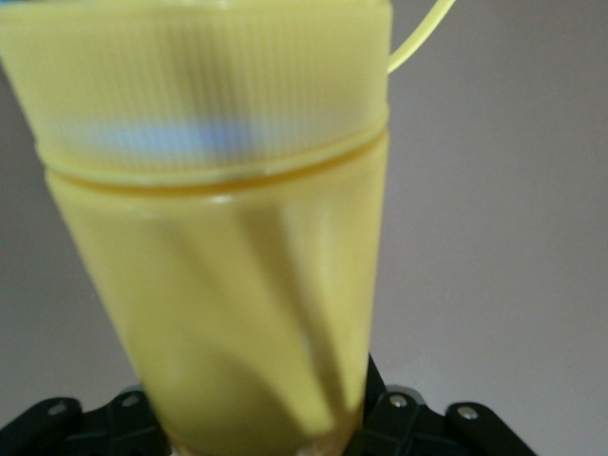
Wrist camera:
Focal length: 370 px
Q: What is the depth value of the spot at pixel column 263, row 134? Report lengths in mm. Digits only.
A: 87
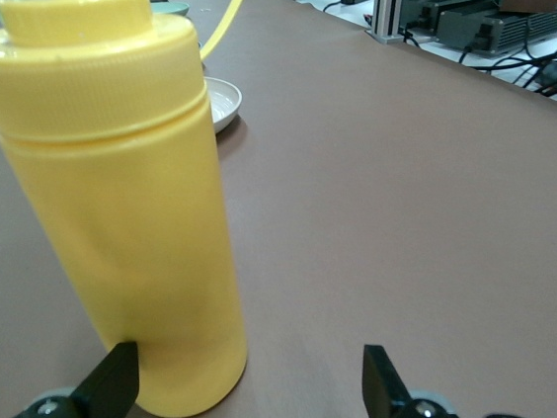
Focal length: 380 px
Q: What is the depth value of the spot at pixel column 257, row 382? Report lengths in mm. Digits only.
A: 188
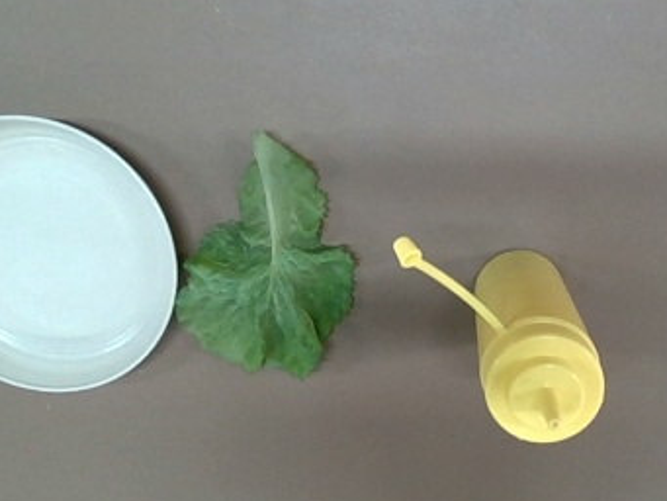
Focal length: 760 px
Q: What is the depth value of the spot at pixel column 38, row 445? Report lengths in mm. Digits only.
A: 618
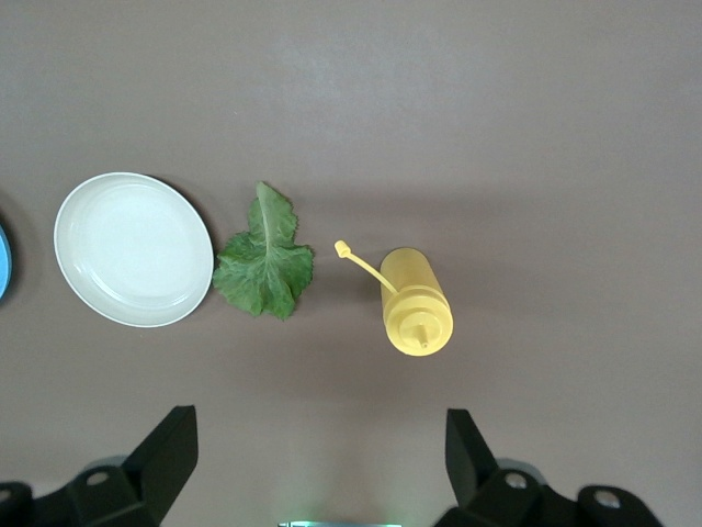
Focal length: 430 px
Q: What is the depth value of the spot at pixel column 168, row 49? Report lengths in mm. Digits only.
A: 474
